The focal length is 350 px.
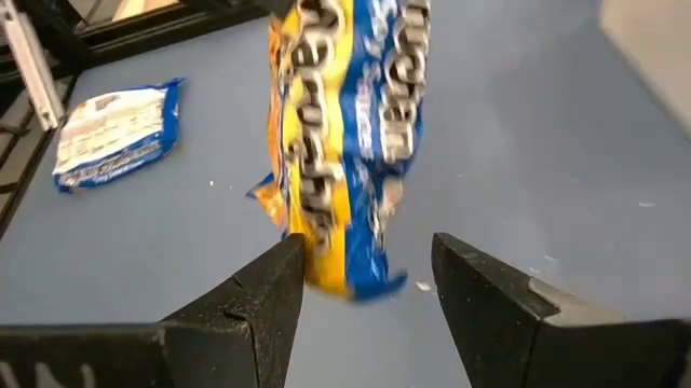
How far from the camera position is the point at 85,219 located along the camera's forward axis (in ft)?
1.087

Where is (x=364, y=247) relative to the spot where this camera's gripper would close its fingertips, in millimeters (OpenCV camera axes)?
(-5, -3, -5)

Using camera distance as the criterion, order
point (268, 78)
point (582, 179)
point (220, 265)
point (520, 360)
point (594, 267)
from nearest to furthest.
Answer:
1. point (520, 360)
2. point (594, 267)
3. point (582, 179)
4. point (220, 265)
5. point (268, 78)

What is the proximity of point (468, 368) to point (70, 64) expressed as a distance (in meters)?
0.606

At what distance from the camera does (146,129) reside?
13.42 inches

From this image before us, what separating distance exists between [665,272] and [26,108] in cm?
68.7

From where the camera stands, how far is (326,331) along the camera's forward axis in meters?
0.225

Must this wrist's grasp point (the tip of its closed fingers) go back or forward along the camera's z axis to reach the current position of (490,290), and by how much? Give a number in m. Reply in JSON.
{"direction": "back", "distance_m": 0.036}

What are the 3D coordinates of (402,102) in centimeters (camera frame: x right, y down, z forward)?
(1.8, -2.8, 10.9)

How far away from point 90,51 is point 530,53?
0.553m

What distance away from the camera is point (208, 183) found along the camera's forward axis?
31.9 cm

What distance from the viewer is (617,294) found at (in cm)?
19.8

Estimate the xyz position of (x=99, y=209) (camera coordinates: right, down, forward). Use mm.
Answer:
(-234, 16, 334)

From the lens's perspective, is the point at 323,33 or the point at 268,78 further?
the point at 268,78

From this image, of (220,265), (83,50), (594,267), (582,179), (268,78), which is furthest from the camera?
(83,50)

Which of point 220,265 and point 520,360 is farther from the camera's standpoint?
point 220,265

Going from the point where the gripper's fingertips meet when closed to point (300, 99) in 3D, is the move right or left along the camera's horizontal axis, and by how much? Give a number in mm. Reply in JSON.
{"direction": "left", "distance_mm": 23}

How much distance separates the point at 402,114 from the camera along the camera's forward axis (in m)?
0.109

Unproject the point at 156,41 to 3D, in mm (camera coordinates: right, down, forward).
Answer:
(-256, -207, 474)

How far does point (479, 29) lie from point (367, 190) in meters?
0.318

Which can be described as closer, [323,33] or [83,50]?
[323,33]

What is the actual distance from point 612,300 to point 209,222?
285 millimetres

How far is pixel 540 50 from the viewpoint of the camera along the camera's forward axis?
12.35 inches

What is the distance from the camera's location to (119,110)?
1.181 feet

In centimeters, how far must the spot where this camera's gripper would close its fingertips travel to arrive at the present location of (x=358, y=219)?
1.4

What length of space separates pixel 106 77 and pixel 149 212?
273 mm

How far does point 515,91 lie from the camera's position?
295mm
